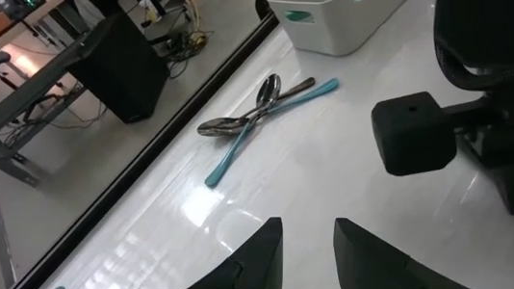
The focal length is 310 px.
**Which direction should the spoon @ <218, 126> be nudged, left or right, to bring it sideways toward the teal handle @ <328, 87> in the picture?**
right

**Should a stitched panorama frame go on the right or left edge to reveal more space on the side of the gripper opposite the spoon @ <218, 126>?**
right

